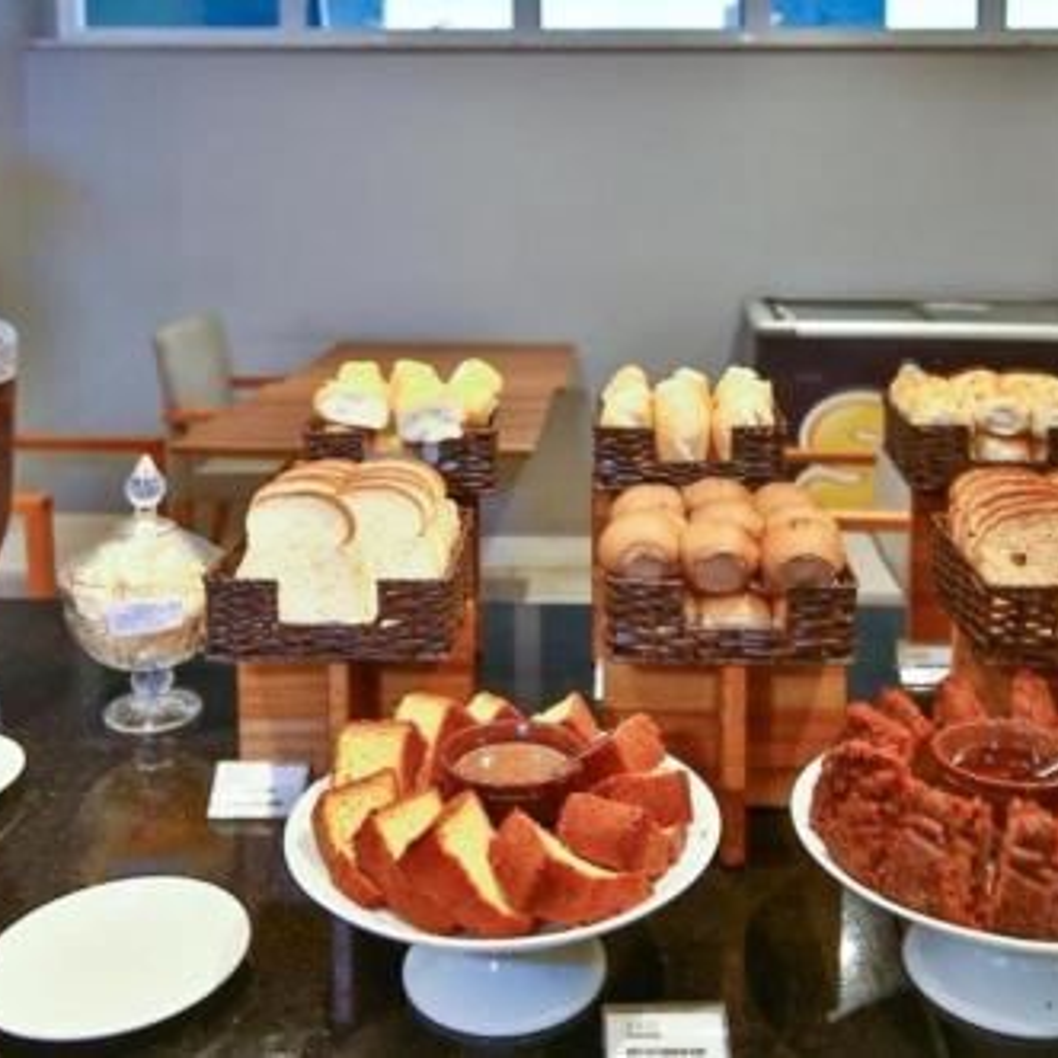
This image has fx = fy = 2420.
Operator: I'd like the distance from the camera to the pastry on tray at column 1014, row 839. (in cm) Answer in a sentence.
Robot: From the lens, the pastry on tray at column 1014, row 839 is about 162.4 cm away.
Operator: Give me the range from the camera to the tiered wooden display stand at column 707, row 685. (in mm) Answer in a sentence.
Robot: In this image, the depth of the tiered wooden display stand at column 707, row 685 is roughly 1938 mm.
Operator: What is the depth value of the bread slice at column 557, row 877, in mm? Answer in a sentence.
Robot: The camera sees the bread slice at column 557, row 877 at a depth of 1636 mm.
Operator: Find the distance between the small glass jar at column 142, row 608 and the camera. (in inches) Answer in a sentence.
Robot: The small glass jar at column 142, row 608 appears at a camera distance of 84.0 in.
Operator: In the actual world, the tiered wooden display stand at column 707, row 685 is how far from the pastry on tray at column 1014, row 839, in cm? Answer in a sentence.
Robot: Measured in 3D, the distance from the tiered wooden display stand at column 707, row 685 to the pastry on tray at column 1014, row 839 is 37.7 cm.
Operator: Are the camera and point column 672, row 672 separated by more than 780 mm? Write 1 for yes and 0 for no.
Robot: 1
